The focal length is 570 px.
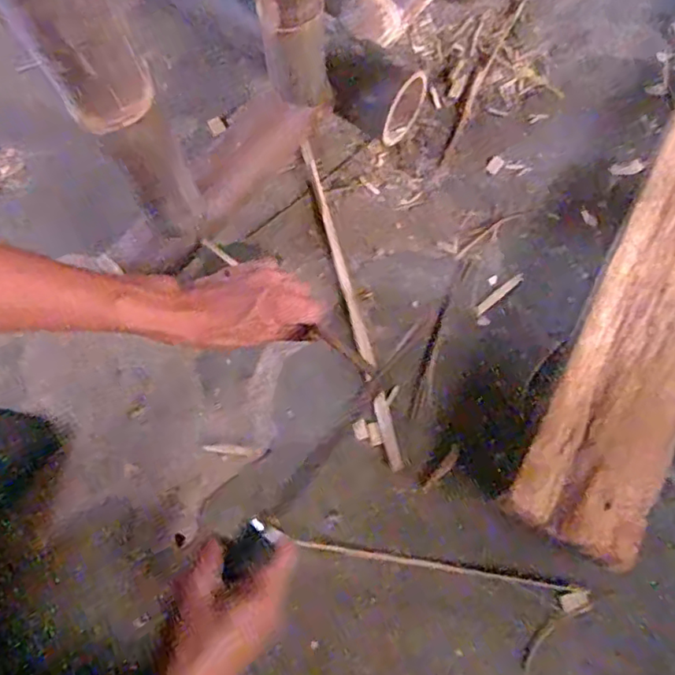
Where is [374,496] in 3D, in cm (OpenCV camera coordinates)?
(3.3, 14.2, 52.2)

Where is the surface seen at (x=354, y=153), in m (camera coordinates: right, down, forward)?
(0.018, -0.207, 0.637)

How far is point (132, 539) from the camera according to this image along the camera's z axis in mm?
509

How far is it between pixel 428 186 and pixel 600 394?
281mm

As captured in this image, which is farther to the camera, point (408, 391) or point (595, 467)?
point (408, 391)

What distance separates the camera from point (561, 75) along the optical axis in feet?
2.274

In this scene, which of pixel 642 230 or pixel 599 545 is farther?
pixel 642 230

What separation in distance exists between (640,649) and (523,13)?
0.708 m

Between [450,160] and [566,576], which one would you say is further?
[450,160]

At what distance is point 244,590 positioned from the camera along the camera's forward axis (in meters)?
0.405

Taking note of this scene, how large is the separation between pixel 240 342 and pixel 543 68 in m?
0.522

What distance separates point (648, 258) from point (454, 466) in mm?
282

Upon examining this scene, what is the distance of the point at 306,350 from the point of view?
1.849 ft

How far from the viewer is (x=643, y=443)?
51.4cm

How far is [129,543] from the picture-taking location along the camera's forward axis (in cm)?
50.8

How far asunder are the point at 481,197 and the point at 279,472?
0.363 m

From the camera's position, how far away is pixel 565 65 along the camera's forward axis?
69.6cm

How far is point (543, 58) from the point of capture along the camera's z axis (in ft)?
2.284

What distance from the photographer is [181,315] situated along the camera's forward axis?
426 millimetres

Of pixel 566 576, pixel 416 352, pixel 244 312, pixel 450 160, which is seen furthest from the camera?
pixel 450 160

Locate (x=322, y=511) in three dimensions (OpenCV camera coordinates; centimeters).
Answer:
(-1.4, 15.4, 51.7)

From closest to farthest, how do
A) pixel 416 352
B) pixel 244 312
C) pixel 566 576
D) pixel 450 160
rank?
pixel 244 312, pixel 566 576, pixel 416 352, pixel 450 160

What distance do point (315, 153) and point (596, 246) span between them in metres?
0.317
